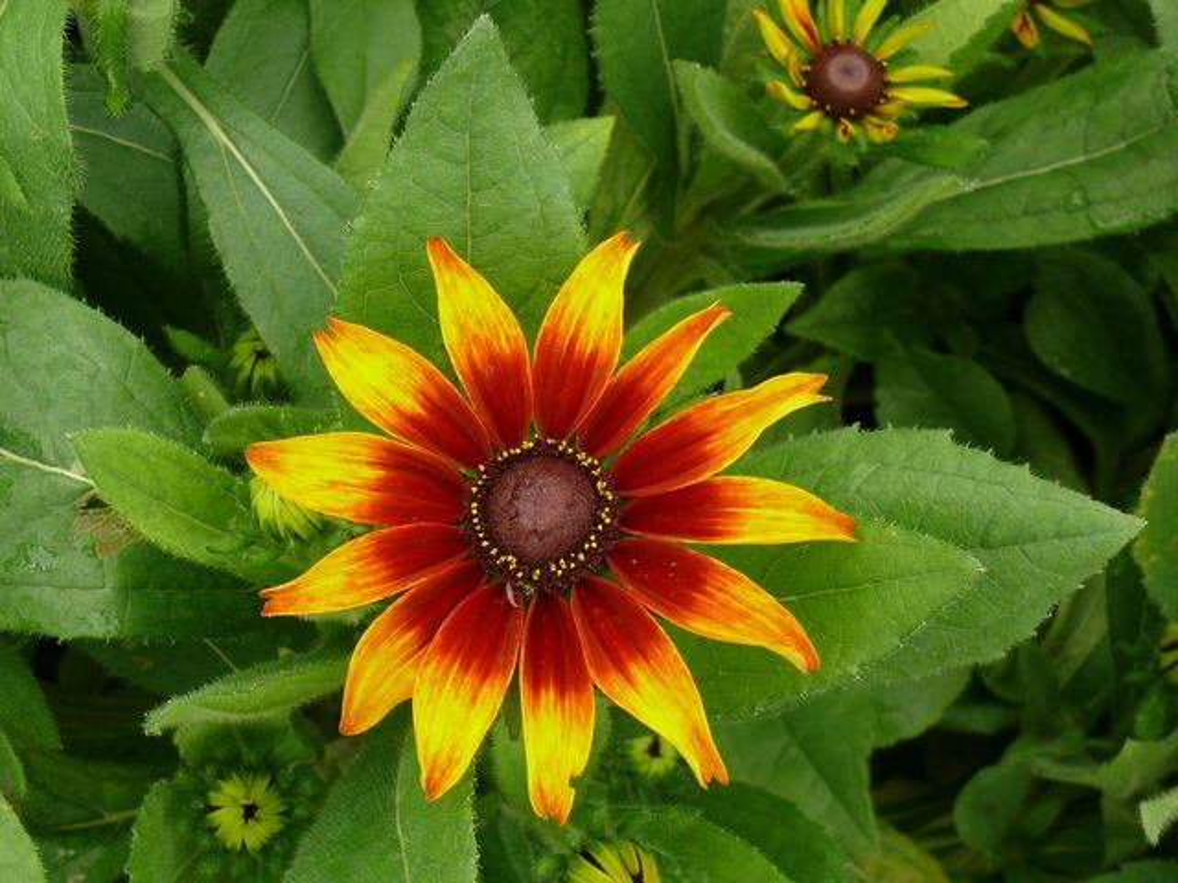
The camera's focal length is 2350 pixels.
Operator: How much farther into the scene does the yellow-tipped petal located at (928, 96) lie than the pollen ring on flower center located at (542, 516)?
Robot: Around 4.1 inches.
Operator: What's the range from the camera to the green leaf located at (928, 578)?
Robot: Around 14.2 inches.
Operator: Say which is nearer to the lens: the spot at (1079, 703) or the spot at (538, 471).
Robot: The spot at (538, 471).
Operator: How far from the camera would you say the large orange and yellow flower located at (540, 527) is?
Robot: Around 14.3 inches.
